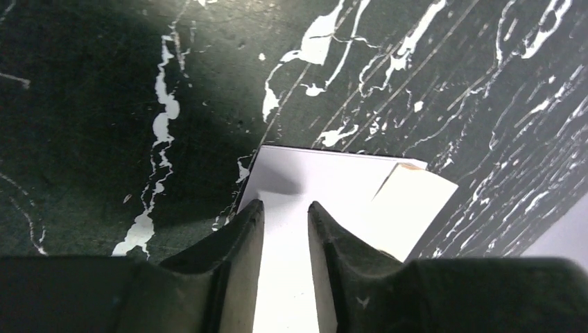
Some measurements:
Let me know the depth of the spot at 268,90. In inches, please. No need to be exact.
5 in, roughly.
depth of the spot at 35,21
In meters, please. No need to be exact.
0.07 m, roughly.
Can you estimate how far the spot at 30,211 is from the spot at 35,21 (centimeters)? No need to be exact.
~6 cm
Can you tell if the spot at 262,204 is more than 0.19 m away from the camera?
nope
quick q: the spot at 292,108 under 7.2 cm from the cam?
nope
